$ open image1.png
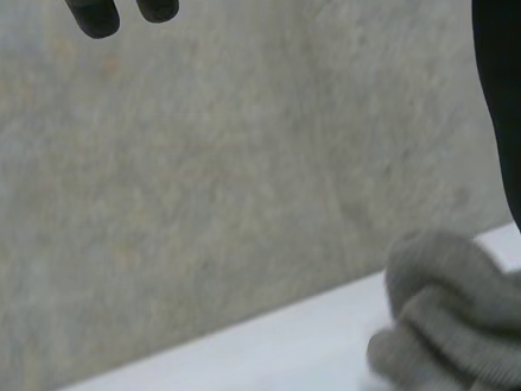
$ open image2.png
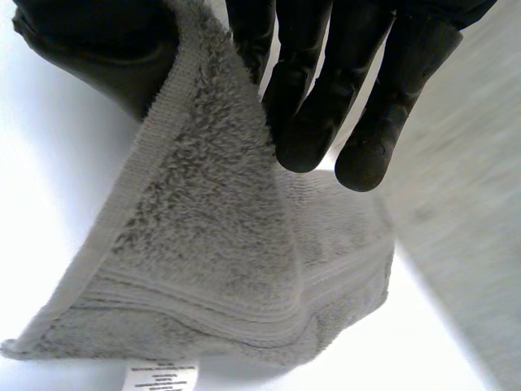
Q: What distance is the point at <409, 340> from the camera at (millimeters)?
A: 442 mm
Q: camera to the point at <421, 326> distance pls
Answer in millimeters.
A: 475 mm
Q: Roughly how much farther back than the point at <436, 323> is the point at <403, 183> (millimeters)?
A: 75 mm
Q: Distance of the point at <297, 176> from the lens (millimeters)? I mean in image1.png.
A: 694 mm
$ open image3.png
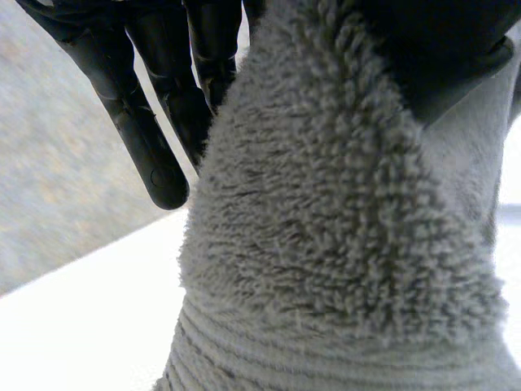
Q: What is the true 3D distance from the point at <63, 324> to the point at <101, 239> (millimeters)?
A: 257 mm
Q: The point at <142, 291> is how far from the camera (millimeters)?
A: 478 mm
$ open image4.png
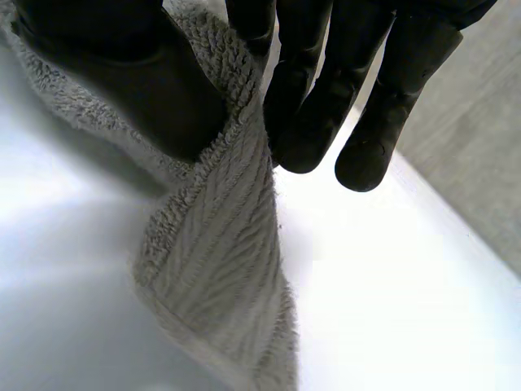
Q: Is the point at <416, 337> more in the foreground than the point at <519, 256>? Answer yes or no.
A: yes
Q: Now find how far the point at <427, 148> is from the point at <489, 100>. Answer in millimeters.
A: 117 mm
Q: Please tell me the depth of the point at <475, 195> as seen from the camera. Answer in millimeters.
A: 539 mm
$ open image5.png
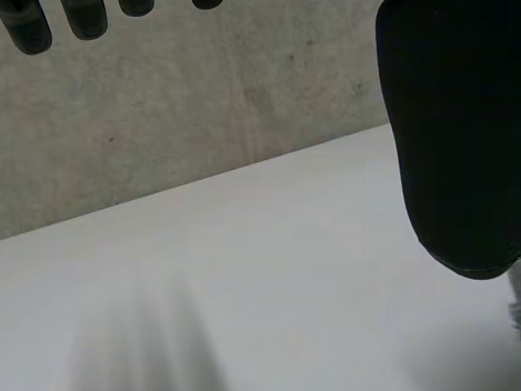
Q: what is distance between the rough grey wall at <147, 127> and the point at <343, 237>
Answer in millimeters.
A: 368 mm
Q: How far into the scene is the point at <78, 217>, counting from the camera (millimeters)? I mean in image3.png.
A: 661 mm
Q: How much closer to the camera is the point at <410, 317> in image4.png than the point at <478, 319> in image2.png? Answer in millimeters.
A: 208 mm
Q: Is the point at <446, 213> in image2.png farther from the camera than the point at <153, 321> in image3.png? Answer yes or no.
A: yes
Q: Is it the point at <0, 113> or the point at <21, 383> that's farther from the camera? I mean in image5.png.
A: the point at <0, 113>
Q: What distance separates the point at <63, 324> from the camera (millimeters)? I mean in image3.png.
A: 460 mm
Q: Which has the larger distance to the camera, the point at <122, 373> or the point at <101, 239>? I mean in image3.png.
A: the point at <101, 239>
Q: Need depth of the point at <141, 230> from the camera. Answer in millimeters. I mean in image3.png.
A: 717 mm
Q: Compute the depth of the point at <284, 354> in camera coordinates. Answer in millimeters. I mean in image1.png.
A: 578 mm
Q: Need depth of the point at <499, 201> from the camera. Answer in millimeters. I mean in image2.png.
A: 481 mm
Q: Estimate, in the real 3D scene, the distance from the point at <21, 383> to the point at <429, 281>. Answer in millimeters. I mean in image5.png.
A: 303 mm
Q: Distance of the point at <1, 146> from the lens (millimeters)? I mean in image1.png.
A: 635 mm
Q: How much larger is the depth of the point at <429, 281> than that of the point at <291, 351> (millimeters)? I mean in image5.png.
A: 47 mm
